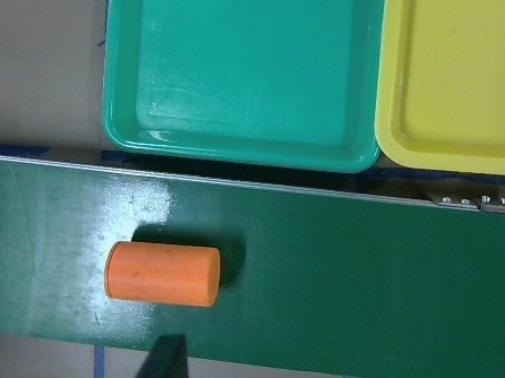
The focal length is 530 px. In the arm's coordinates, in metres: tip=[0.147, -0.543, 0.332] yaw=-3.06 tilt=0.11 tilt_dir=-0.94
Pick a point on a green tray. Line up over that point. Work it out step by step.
Green tray: pixel (246, 0)
Going straight down, the gripper lands at: (340, 220)
Error right in the picture ≈ -0.082 m
Error up in the picture ≈ 0.194 m
Picture right, in the arm's axes = (cos(yaw), sin(yaw)) = (cos(-3.06), sin(-3.06)) = (-0.997, -0.082)
Picture up, in the arm's axes = (-sin(yaw), cos(yaw)) = (0.082, -0.997)
Move = error right × picture right + error up × picture up = -0.082 × (-0.997, -0.082) + 0.194 × (0.082, -0.997) = (0.098, -0.187) m
Target = tip + move = (0.147, -0.543) + (0.098, -0.187) = (0.245, -0.730) m
Distance to move = √(0.098² + (-0.187)²) = 0.211 m
Lined up already (within 0.02 m)? 0.211 ≥ 0.02, so no
